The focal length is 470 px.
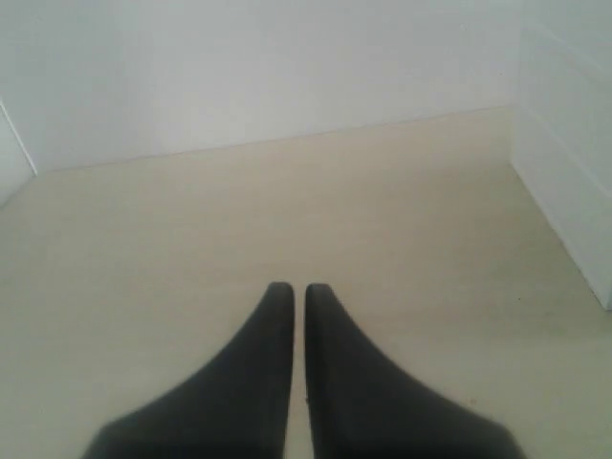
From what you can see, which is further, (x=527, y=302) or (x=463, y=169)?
(x=463, y=169)

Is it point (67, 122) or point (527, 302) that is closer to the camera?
point (527, 302)

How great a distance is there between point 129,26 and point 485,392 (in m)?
0.464

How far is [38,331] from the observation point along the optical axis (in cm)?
35.4

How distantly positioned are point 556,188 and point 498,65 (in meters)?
0.220

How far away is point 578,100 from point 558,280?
12.1 cm

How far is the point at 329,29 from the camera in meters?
0.500

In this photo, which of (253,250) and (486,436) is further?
(253,250)

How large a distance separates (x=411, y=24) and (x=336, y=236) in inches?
10.10

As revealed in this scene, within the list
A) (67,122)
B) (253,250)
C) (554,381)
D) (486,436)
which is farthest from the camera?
(67,122)

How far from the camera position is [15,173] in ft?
1.771

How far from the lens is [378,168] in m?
0.484

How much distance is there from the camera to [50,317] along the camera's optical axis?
366mm

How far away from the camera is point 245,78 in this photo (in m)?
0.525

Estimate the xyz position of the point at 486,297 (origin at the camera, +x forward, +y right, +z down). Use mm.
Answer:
(321, 123, 61)

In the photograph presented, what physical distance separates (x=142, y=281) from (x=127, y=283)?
1.2 cm

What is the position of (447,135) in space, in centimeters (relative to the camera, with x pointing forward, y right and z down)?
(52.4, 15.9, -8.1)

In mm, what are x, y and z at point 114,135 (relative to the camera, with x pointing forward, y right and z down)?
(558, -224, -86)

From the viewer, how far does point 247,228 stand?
0.427 m

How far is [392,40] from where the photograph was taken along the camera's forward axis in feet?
1.670

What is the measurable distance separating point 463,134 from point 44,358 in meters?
0.443

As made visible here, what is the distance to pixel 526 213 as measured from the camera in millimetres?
389

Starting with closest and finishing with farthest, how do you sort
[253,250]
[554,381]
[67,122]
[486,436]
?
[486,436]
[554,381]
[253,250]
[67,122]
